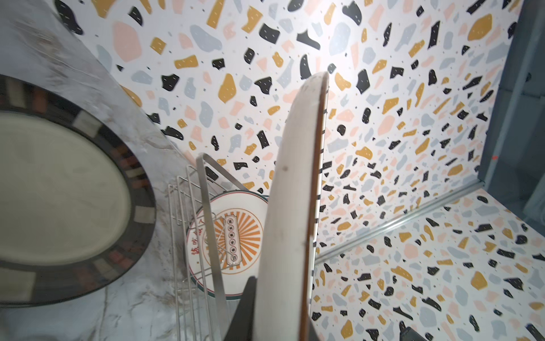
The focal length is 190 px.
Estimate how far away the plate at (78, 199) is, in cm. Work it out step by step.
Real size ~ 22.2 cm
Edge pixels: (77, 106), (77, 296)
Apparent size = 296 - 106 = 190 px
Depth = focal length * real size / apparent size = 190 * 22.2 / 190 = 22.2 cm
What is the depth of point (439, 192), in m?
0.866
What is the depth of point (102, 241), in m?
0.228
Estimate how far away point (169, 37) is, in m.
0.391
